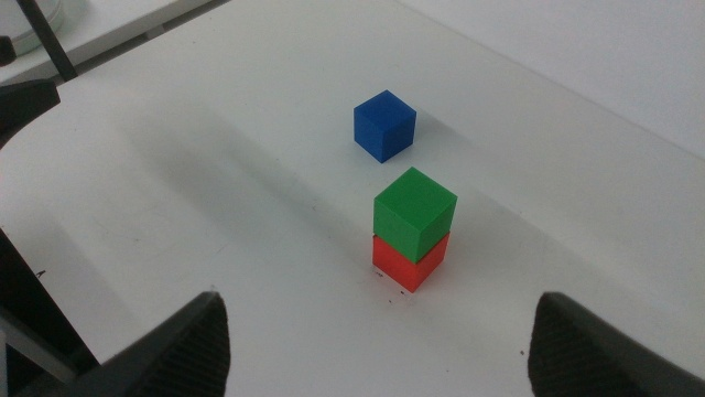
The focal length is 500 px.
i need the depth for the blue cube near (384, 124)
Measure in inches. approx. 21.4 inches
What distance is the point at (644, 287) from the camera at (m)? approx. 0.487 meters
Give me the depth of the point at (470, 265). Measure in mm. approx. 497 millimeters
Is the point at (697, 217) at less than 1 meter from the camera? yes
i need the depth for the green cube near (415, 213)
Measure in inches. approx. 15.7 inches
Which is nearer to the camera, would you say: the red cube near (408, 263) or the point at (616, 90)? the red cube near (408, 263)
